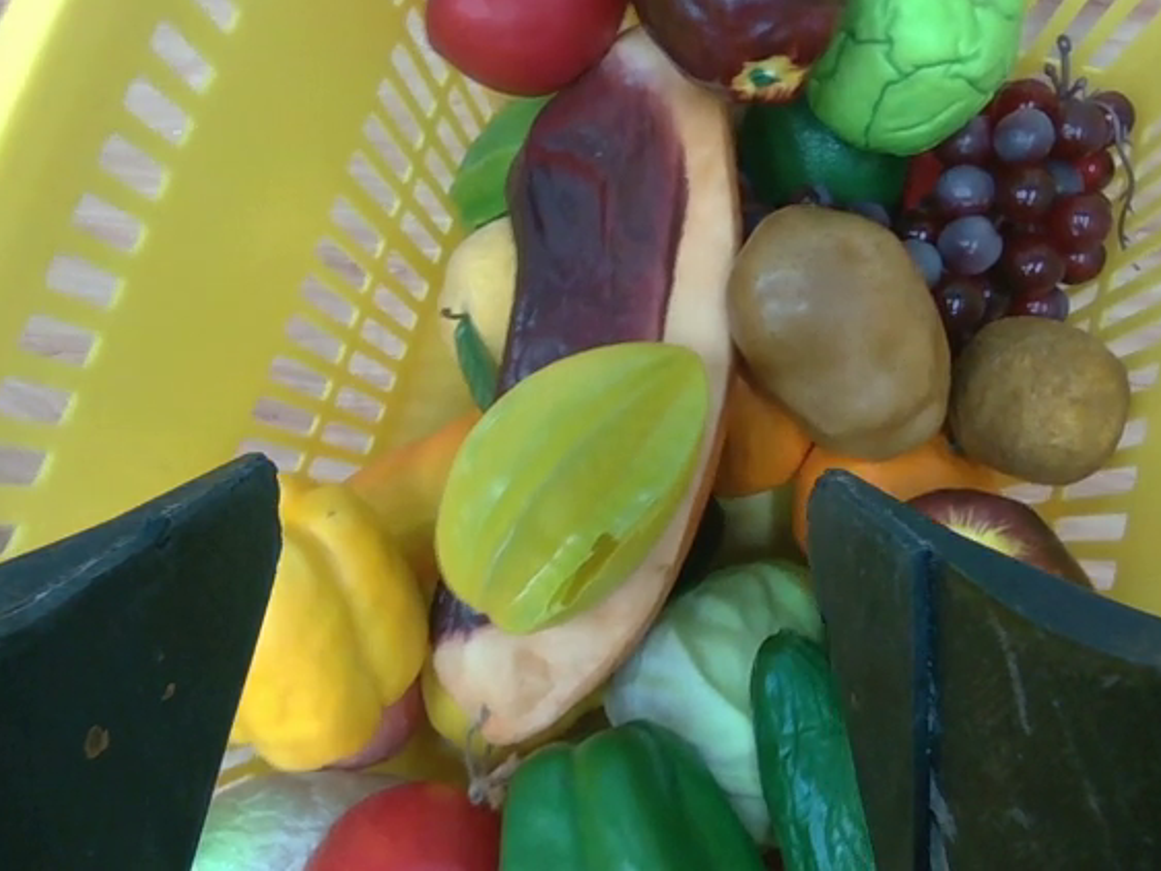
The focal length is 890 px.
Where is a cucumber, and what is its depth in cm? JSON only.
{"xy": [813, 803], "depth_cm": 23.5}
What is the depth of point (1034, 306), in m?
0.312
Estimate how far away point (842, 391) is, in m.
0.262
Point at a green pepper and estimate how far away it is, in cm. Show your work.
Pixel: (619, 808)
Endpoints: (508, 795), (724, 795)
Apparent size = 724 - 508 = 216 px
Physical size ≈ 6.0 cm
Depth = focal length · physical size / apparent size = 890 · 6.0 / 216 = 24.7 cm
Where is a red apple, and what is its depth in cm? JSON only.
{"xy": [982, 514], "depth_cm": 25.1}
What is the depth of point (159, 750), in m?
0.106
